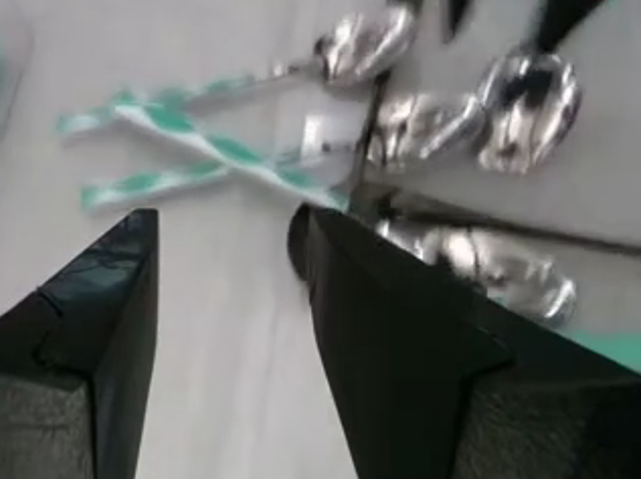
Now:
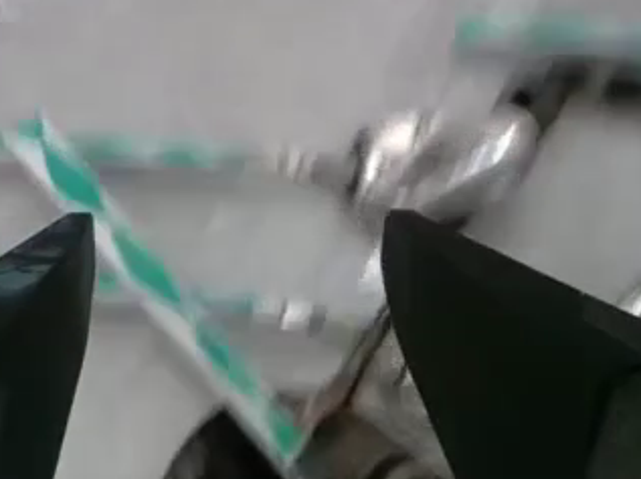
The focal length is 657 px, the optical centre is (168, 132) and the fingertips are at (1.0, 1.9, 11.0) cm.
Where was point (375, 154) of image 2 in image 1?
[332, 48]
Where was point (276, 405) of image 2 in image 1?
[330, 190]
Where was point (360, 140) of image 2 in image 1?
[319, 45]
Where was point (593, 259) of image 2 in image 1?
[462, 71]
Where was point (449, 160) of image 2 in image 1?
[374, 39]
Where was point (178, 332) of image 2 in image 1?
[267, 174]
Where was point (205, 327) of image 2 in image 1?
[280, 168]
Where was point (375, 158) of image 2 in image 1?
[334, 50]
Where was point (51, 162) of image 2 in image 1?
[152, 109]
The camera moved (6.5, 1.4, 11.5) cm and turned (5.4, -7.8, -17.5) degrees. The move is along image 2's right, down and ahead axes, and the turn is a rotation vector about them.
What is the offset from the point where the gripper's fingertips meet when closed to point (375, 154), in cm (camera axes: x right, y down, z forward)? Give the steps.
Match in image 1: (332, 48)
Lens distortion: small
Without the rotation = (332, 48) rotated by (-5.4, 7.8, 17.5) degrees = (438, 176)
Disparity in x = 438 - 375 = 63 px
Pixels from centre = 438 - 168 = 270 px
Depth = (focal length * move right - pixels from centre * move ahead) / disparity = (657 * 6.5 - 270 * 11.5) / 63 = (4270.5 - 3105) / 63 = 1165.5 / 63 = 18.5 cm
Right of the camera = (x - centre x) * depth / focal length = (375 - 168) * 18.5 / 657 = 5.8 cm
Down from the camera = (y - centre y) * depth / focal length = (154 - 132) * 18.5 / 657 = 0.6 cm
Offset = (right, down, depth) - fingertips = (5.8, 0.6, 18.5) - (1.0, 1.9, 11.0) = (4.8, -1.3, 7.5) cm
If I closed now, would that point be between the fingertips? no
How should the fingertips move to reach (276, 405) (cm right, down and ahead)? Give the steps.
Match in image 1: (330, 190)
Lens distortion: small
Without the rotation = (330, 190) rotated by (-5.4, 7.8, 17.5) degrees = (394, 319)
Disparity in x = 394 - 276 = 118 px
Pixels from centre = 394 - 168 = 226 px
Depth = (focal length * move right - pixels from centre * move ahead) / disparity = (657 * 6.5 - 226 * 11.5) / 118 = (4270.5 - 2599) / 118 = 1671.5 / 118 = 14.2 cm
Right of the camera = (x - centre x) * depth / focal length = (276 - 168) * 14.2 / 657 = 2.3 cm
Down from the camera = (y - centre y) * depth / focal length = (405 - 132) * 14.2 / 657 = 5.9 cm
Offset = (right, down, depth) - fingertips = (2.3, 5.9, 14.2) - (1.0, 1.9, 11.0) = (1.3, 4.0, 3.2) cm
If I closed now, would that point be between the fingertips? no
